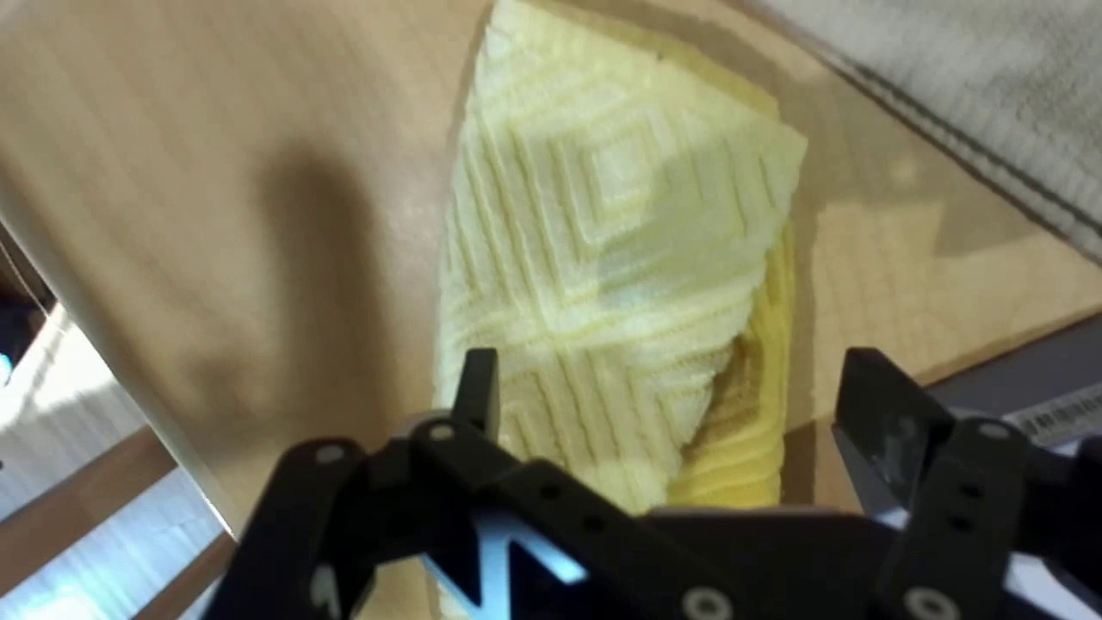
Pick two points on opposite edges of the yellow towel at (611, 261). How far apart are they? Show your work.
Physical size ≈ 10.3 cm
Opposite edges: (451, 206), (750, 310)
Size in the image = √((750 - 451)² + (310 - 206)²) = 317 px
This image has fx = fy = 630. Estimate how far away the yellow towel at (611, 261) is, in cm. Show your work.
Distance = focal length × physical size / size in the image = 630 × 10.3 / 317 = 20.5 cm
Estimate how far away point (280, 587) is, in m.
0.08
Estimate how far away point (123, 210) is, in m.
0.27
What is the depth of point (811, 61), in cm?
20.4
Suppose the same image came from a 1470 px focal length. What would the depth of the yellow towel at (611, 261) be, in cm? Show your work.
Distance = focal length × physical size / size in the image = 1470 × 10.3 / 317 = 47.8 cm
